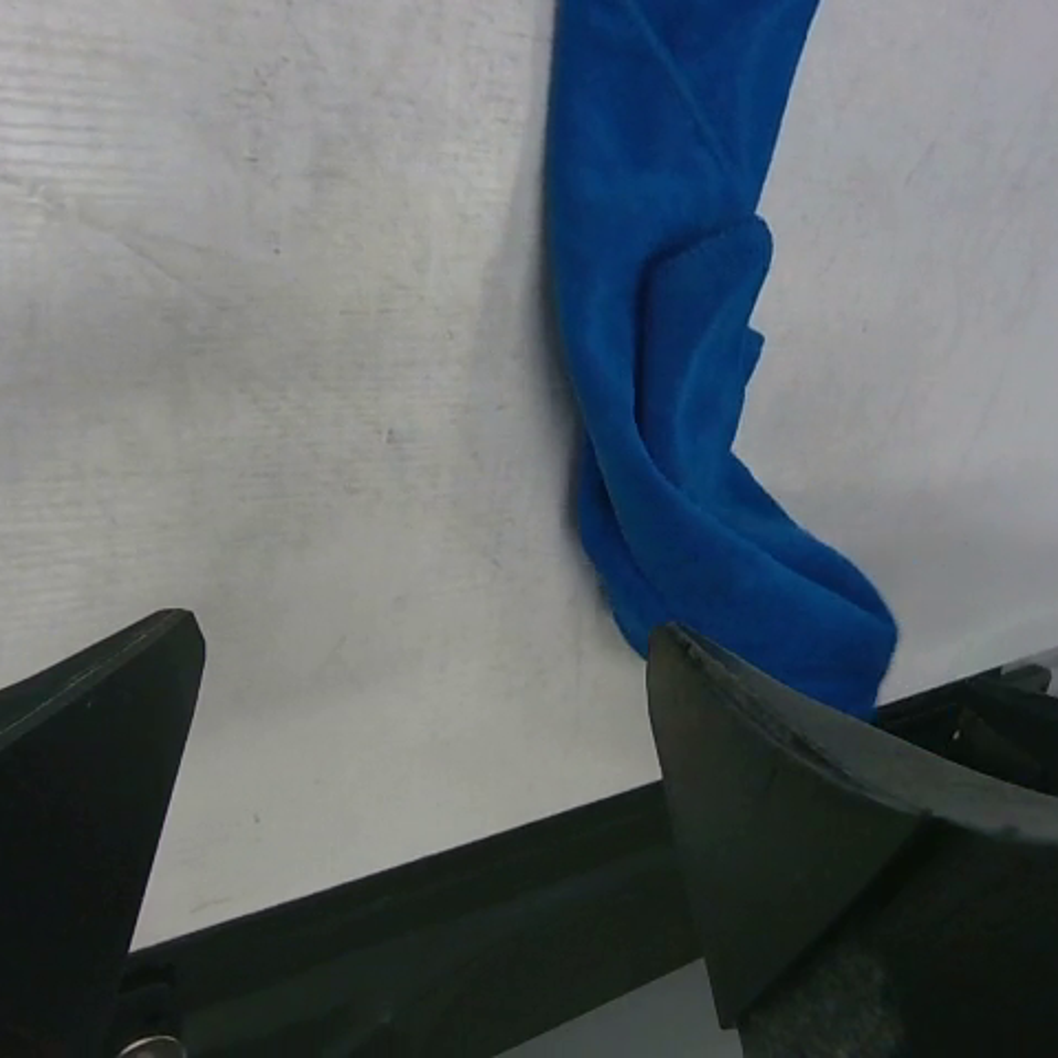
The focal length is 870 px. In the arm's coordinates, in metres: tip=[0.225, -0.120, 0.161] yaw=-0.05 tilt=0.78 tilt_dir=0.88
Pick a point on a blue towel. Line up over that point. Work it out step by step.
Blue towel: pixel (666, 87)
Where the gripper would land: (197, 475)
Offset right in the picture: about 0.158 m
Offset up in the picture: about 0.123 m
Picture right, in the arm's axes = (cos(yaw), sin(yaw)) = (cos(-0.05), sin(-0.05)) = (0.999, -0.050)
Picture up, in the arm's axes = (-sin(yaw), cos(yaw)) = (0.050, 0.999)
Move = offset right * picture right + offset up * picture up = 0.158 * (0.999, -0.050) + 0.123 * (0.050, 0.999) = (0.164, 0.115) m
New position = tip + move = (0.225, -0.120) + (0.164, 0.115) = (0.389, -0.005) m
Length of the move = sqrt(0.164^2 + 0.115^2) = 0.200 m
Lined up to begin with (within 0.02 m)? 0.200 >= 0.02, so no
